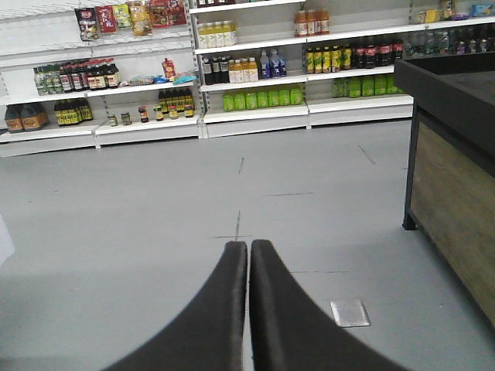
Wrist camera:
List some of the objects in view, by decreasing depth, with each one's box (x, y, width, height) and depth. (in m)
1. white store shelf: [203, 104, 106, 20], 3.381 m
2. green bottle: [223, 93, 12, 19], 3.363 m
3. green bottle: [234, 91, 12, 20], 3.346 m
4. green bottle: [257, 90, 11, 18], 3.344 m
5. green bottle: [348, 77, 13, 21], 3.317 m
6. green bottle: [362, 76, 12, 21], 3.304 m
7. green bottle: [374, 75, 13, 20], 3.295 m
8. white store shelf: [307, 94, 106, 20], 3.293 m
9. snack bag: [130, 5, 22, 31], 3.286 m
10. snack bag: [95, 5, 22, 29], 3.283 m
11. snack bag: [113, 4, 19, 25], 3.264 m
12. snack bag: [74, 8, 25, 34], 3.234 m
13. white store shelf: [201, 71, 106, 21], 3.212 m
14. white store shelf: [307, 65, 87, 16], 3.135 m
15. pale yellow bottle: [248, 57, 10, 25], 3.128 m
16. white store shelf: [195, 37, 111, 18], 3.119 m
17. pale yellow bottle: [207, 22, 10, 26], 3.074 m
18. pale yellow bottle: [214, 22, 11, 25], 3.058 m
19. black and wooden counter: [395, 53, 100, 272], 1.296 m

